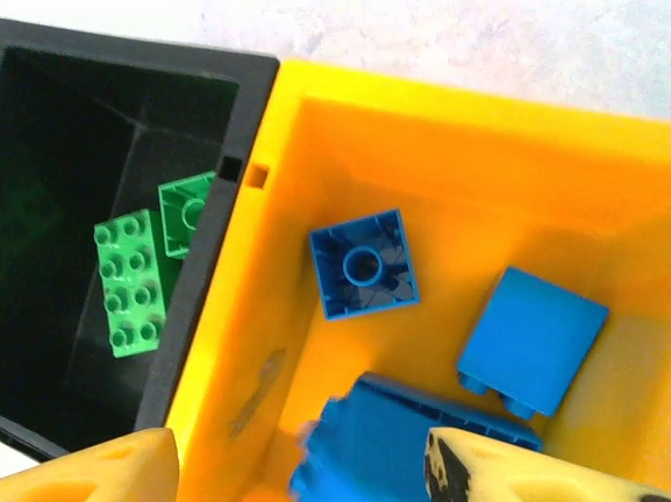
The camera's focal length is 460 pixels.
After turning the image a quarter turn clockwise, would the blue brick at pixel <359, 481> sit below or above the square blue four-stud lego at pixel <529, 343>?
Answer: above
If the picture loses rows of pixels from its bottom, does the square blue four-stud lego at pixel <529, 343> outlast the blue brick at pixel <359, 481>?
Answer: yes
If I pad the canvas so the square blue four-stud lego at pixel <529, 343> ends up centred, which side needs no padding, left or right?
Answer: left
